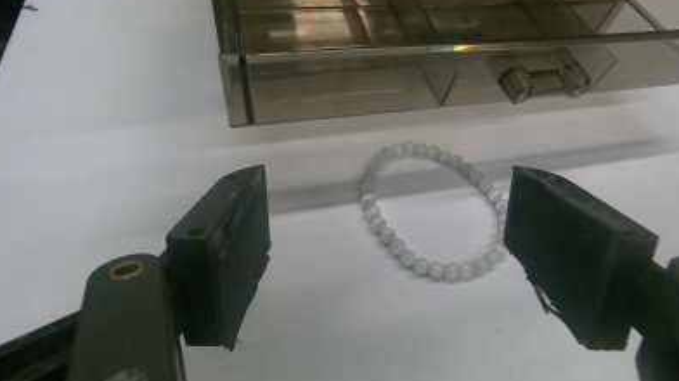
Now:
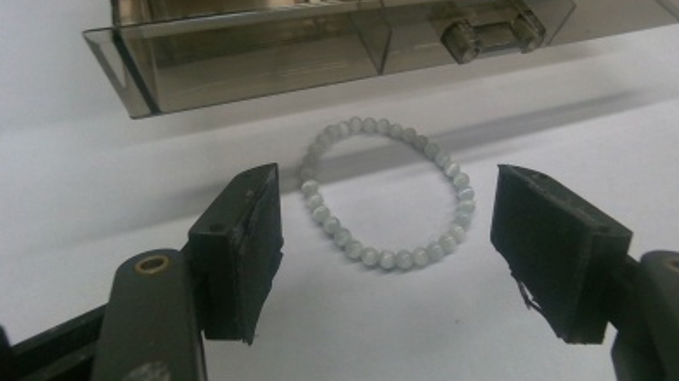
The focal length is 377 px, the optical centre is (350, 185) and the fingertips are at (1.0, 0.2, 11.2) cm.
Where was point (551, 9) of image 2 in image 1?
[594, 62]
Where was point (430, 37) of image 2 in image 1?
[488, 78]
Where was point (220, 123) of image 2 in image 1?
[289, 137]
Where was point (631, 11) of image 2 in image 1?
[664, 67]
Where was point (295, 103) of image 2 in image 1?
[354, 124]
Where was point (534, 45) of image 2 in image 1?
[579, 92]
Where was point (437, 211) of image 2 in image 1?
[481, 231]
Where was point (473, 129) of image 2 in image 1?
[514, 161]
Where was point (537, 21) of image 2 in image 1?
[583, 72]
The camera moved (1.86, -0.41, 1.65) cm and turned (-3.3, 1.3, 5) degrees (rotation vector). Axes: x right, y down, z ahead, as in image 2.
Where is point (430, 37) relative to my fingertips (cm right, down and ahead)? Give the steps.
Same point in image 1: (488, 78)
Lens distortion: small
With the camera's turn undone = (488, 78) rotated by (3.3, -1.3, -5) degrees = (470, 44)
Shift in x = 470 − 430 = 40 px
Pixels from centre = 470 − 350 = 120 px
Depth = (focal length × move right − pixels from centre × move ahead) / shift = (377 × 1.86 − 120 × 1.65) / 40 = (701.22 − 198) / 40 = 503.22 / 40 = 12.6 cm
Right of the camera = (x − centre x) × depth / focal length = (430 − 350) × 12.6 / 377 = 2.7 cm
Down from the camera = (y − centre y) × depth / focal length = (37 − 185) × 12.6 / 377 = -4.9 cm
Offset = (right, down, depth) − fingertips = (2.7, -4.9, 12.6) − (1.0, 0.2, 11.2) = (1.7, -5.1, 1.4) cm
Is that point where the fingertips would close? no
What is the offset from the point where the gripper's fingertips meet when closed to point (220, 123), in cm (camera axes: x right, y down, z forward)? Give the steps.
Same point in image 1: (289, 137)
Lens distortion: small
With the camera's turn undone = (289, 137) rotated by (3.3, -1.3, -5) degrees = (275, 121)
Shift in x = 275 − 220 = 55 px
Pixels from centre = 275 − 350 = -75 px
Depth = (focal length × move right − pixels from centre × move ahead) / shift = (377 × 1.86 − (-75) × 1.65) / 55 = (701.22 − (-123.75)) / 55 = 824.97 / 55 = 15.0 cm
Right of the camera = (x − centre x) × depth / focal length = (220 − 350) × 15.0 / 377 = -5.2 cm
Down from the camera = (y − centre y) × depth / focal length = (123 − 185) × 15.0 / 377 = -2.5 cm
Offset = (right, down, depth) − fingertips = (-5.2, -2.5, 15.0) − (1.0, 0.2, 11.2) = (-6.2, -2.7, 3.8) cm
Is that point where the fingertips would close? no
